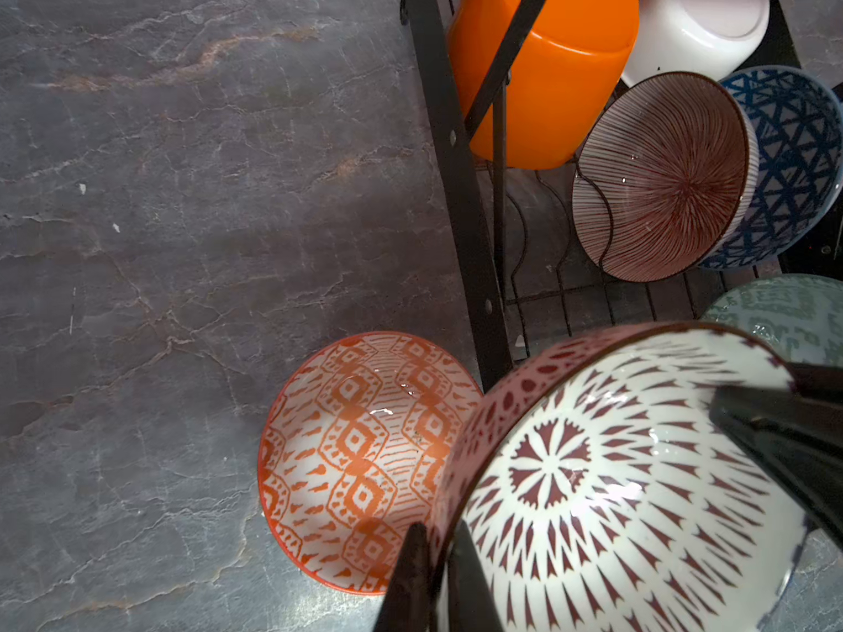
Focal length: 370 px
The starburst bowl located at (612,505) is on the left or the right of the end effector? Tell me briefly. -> Right, I think.
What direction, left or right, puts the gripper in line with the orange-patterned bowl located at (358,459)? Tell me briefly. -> Left, as far as I can tell.
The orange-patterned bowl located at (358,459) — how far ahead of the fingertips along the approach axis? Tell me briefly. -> 10.5 cm ahead.
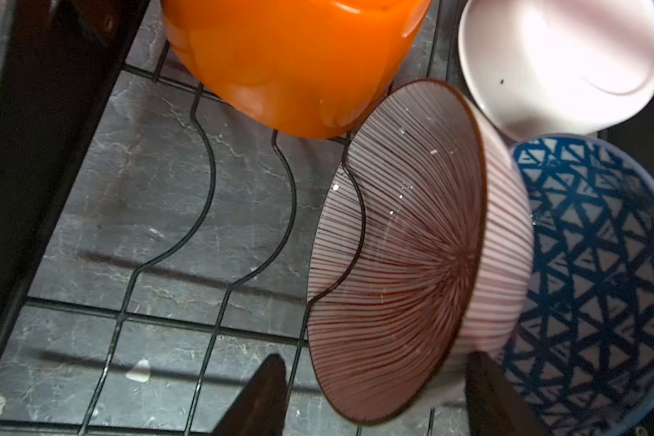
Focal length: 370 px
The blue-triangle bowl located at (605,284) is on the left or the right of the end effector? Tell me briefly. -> Right, I think.
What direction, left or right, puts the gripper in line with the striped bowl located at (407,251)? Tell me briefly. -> Right, as far as I can tell.
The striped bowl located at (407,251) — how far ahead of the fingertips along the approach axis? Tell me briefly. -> 7.7 cm ahead.
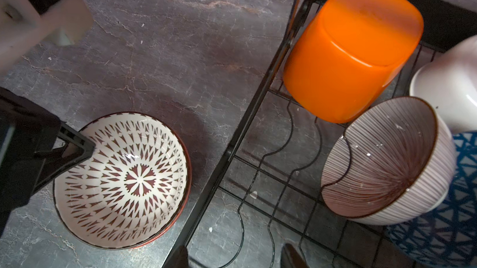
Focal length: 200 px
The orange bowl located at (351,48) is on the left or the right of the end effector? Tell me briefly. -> Right, I think.
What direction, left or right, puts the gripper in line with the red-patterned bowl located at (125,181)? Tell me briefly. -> Left, as far as I can tell.
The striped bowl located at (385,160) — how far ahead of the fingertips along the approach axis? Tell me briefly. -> 11.5 cm ahead.
